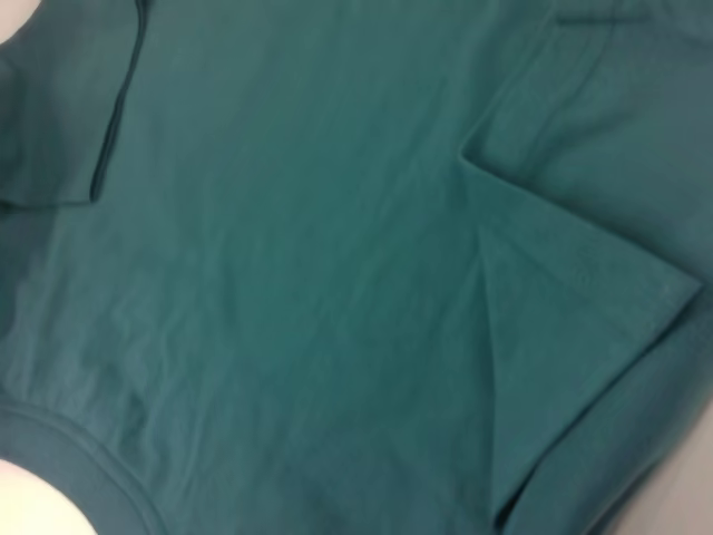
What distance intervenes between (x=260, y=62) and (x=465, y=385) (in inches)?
7.84

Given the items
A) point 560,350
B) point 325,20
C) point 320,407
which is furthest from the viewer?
point 325,20

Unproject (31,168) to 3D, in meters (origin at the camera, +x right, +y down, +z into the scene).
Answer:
(-0.195, -0.060, 0.401)

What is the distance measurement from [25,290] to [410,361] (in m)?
0.240

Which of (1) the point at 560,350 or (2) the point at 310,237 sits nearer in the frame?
(1) the point at 560,350

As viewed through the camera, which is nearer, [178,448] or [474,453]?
[474,453]

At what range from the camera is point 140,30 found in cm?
40.1

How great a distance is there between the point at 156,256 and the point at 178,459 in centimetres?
10.0

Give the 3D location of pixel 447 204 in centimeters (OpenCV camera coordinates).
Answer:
(3.2, -2.5, 25.7)

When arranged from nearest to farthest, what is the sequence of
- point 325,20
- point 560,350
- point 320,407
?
point 560,350 → point 320,407 → point 325,20

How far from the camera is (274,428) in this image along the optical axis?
266 mm

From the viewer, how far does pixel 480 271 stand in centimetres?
24.2

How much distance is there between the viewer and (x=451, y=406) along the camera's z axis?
233 millimetres

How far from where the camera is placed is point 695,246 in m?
0.206

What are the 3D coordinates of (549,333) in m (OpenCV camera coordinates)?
(0.061, 0.021, 0.221)

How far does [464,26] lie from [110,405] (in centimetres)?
23.0

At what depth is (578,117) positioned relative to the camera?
24.1 centimetres

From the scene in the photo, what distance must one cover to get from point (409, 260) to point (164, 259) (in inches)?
5.25

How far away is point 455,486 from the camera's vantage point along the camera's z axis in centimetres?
22.4

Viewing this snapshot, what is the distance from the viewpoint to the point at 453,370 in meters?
0.236

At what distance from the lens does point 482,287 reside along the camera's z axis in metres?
0.239

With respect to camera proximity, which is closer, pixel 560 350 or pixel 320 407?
pixel 560 350

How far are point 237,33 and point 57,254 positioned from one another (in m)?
0.153
